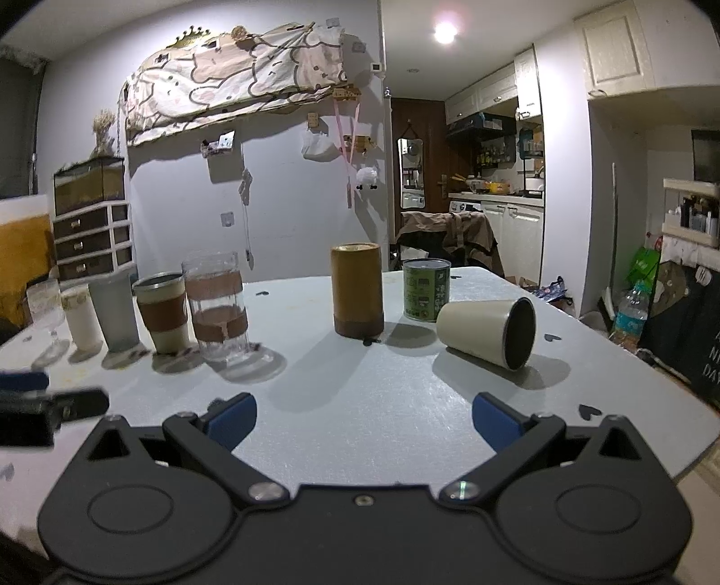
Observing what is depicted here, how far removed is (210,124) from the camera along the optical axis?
1.048 metres

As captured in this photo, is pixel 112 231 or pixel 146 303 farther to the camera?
pixel 112 231

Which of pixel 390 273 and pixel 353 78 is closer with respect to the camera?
pixel 390 273

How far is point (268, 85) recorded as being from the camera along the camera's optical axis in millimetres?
1016

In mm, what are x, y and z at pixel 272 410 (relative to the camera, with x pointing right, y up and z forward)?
(-90, -92, 297)

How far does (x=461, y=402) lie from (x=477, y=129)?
296.4 centimetres

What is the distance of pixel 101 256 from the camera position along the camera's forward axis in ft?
3.156

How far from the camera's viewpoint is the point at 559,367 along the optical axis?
0.334 metres

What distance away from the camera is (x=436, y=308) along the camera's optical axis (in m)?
0.478

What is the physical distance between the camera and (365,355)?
0.394m

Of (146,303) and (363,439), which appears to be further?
(146,303)

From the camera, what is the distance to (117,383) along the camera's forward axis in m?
0.326

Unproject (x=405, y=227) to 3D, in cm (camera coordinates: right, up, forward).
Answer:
(14.9, 33.7, 128.9)

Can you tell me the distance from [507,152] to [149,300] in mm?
3154

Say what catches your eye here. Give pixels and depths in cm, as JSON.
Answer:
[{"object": "canister", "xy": [357, 290], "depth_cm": 42.5}, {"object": "cup", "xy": [488, 332], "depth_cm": 32.3}, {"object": "tin", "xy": [426, 289], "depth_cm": 46.8}]

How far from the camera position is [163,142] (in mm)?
1044

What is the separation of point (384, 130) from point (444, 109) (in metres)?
2.395

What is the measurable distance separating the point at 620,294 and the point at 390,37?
2.062 m
